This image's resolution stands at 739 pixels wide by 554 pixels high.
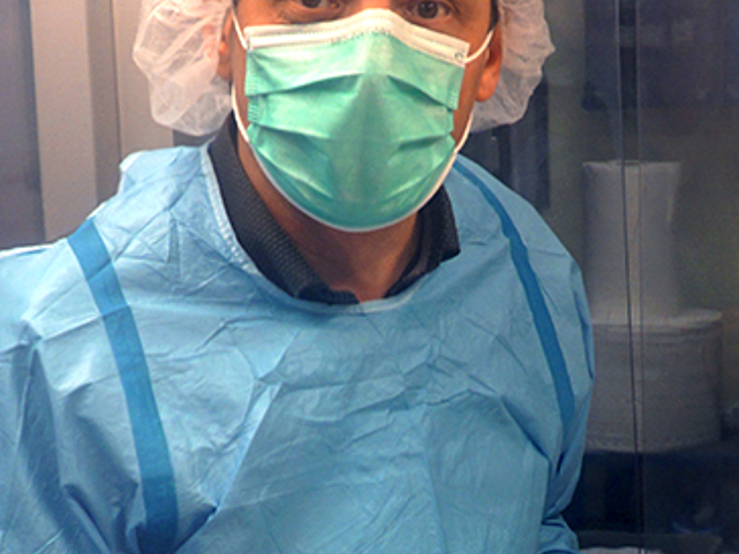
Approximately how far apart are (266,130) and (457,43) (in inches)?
6.5

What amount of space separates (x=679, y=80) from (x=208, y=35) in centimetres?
51

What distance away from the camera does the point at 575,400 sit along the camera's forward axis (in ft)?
4.02

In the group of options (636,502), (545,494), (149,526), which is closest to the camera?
(149,526)

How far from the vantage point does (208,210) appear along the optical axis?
1051 millimetres

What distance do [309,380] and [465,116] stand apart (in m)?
0.25

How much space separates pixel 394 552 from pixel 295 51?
39 cm

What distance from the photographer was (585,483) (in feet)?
4.73

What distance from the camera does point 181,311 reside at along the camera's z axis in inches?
40.3

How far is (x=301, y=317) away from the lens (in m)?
1.05

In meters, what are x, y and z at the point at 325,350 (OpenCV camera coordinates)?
(-0.03, 0.06, 1.04)

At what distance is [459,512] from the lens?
106 cm

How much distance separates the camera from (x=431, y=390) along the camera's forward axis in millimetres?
1081

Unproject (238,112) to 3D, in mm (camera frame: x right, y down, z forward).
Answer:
(-100, -127, 1070)

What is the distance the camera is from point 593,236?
4.61 feet

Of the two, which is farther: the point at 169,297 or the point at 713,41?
the point at 713,41

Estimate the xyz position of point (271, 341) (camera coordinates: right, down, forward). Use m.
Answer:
(-0.07, 0.05, 1.03)

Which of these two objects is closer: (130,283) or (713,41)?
(130,283)

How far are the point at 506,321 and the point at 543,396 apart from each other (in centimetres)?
8

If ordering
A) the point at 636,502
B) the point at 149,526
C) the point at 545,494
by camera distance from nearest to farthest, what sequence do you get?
1. the point at 149,526
2. the point at 545,494
3. the point at 636,502

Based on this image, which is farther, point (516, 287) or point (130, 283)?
point (516, 287)

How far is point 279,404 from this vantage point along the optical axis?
3.34 ft

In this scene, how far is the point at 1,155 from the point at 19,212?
0.18ft
